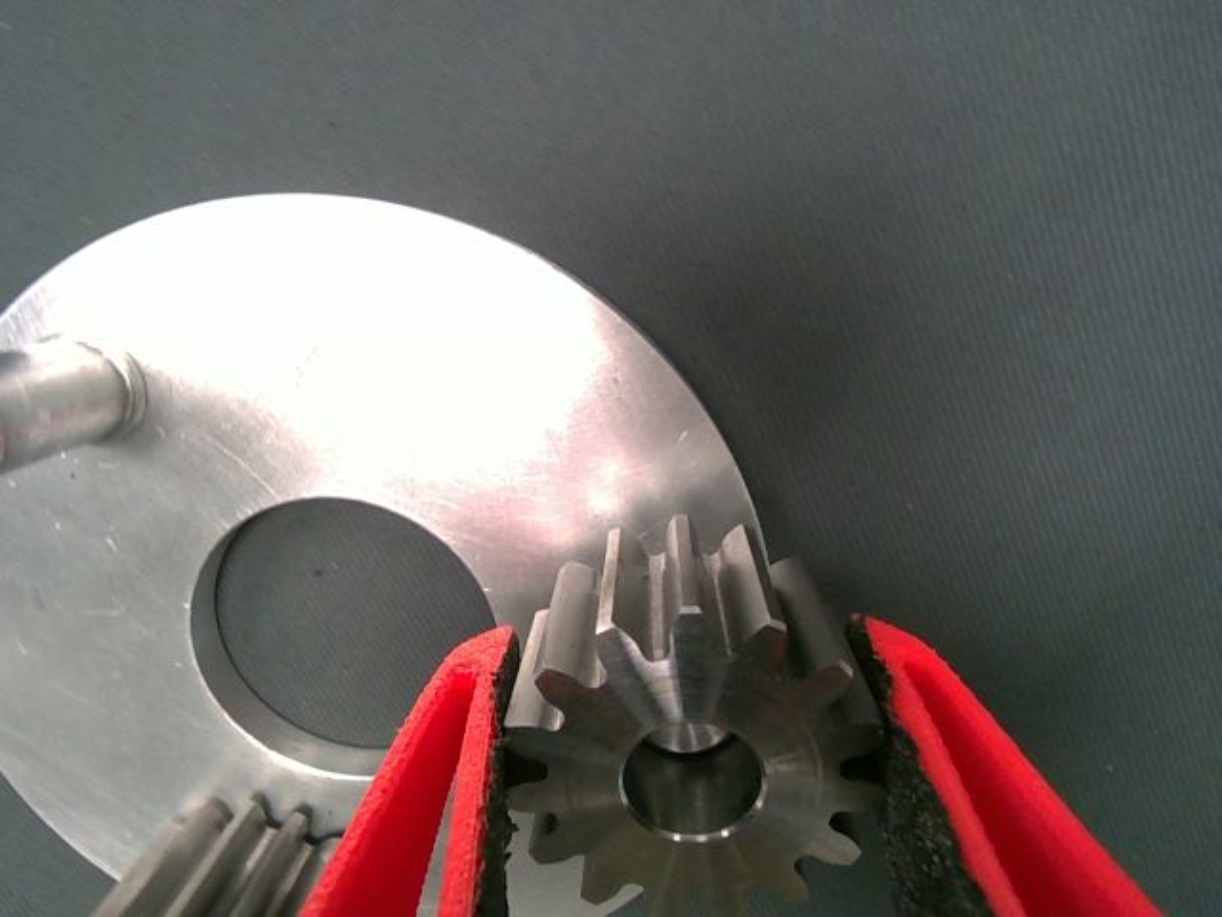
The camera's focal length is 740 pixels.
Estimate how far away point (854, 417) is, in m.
0.11
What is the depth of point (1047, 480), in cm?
11.5
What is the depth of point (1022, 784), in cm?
6.6
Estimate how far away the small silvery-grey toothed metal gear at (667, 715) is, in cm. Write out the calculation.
Real size: about 3.9 cm
Opposite edges: (506, 719), (875, 710)
Apparent size = sqrt((875 - 506)^2 + (719 - 710)^2) = 369 px
Depth = focal length * real size / apparent size = 740 * 3.9 / 369 = 7.8 cm
